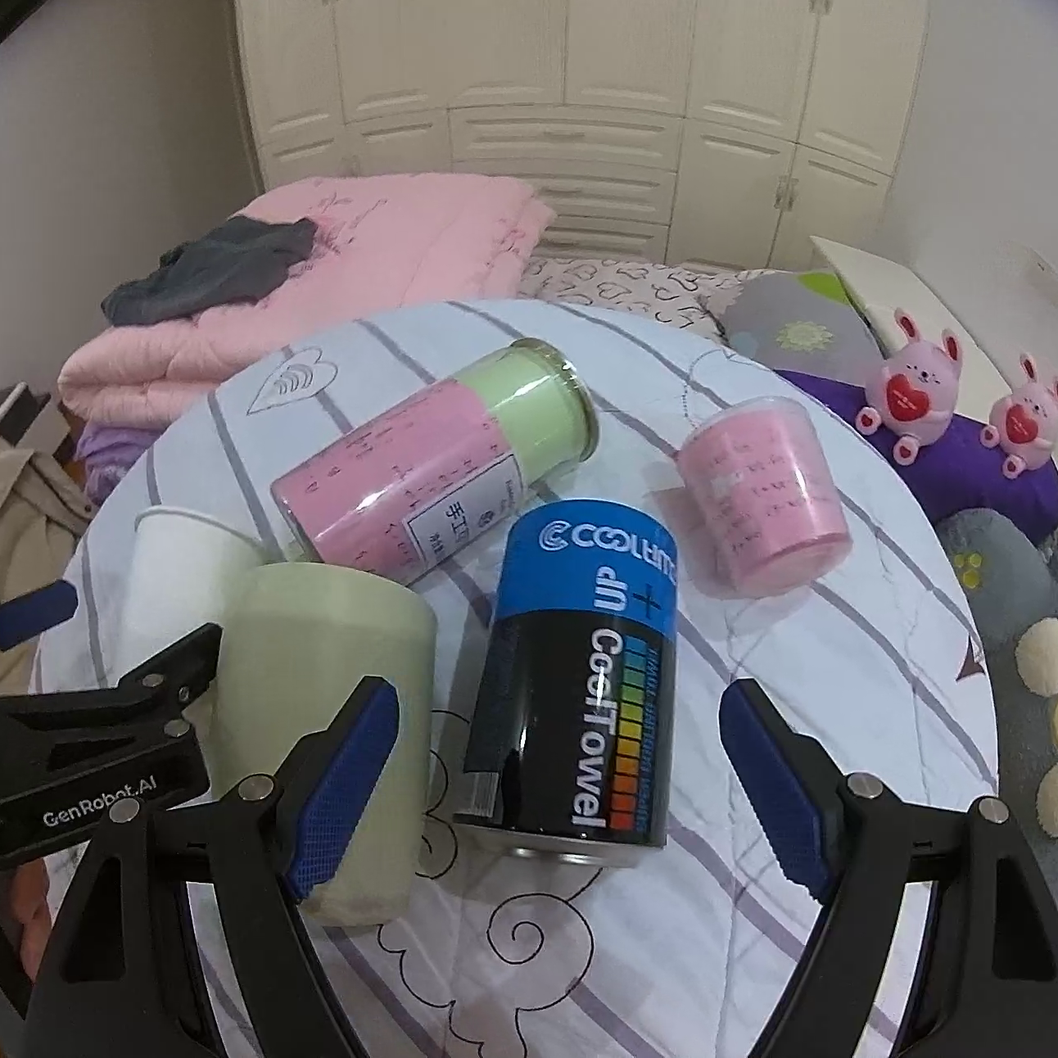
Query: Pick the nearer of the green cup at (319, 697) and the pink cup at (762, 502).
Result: The green cup.
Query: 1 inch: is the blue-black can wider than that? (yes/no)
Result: Yes.
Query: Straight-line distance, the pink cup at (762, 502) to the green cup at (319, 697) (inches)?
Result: Approximately 6.6 inches.
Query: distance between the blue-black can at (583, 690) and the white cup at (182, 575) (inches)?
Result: Approximately 5.9 inches.
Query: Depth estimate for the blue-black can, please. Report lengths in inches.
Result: Approximately 5.1 inches.
